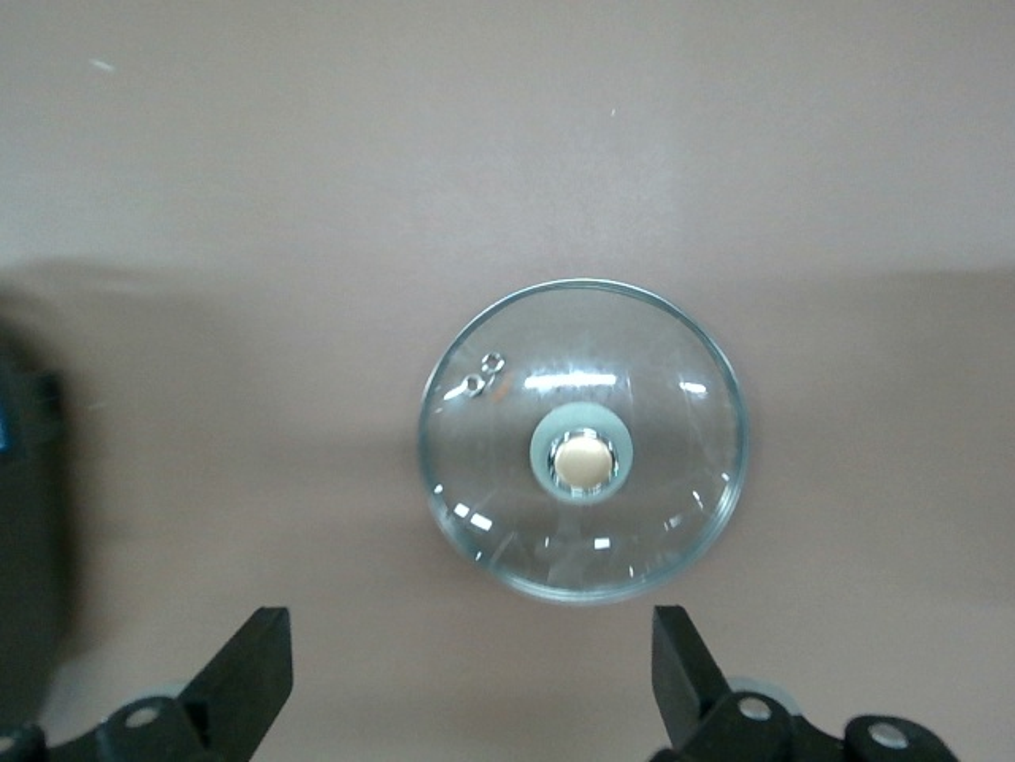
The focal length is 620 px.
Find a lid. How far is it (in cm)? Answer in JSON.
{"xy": [581, 459], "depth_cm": 40.8}
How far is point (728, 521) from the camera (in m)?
0.46
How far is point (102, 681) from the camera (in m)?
0.49
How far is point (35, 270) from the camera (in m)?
0.46
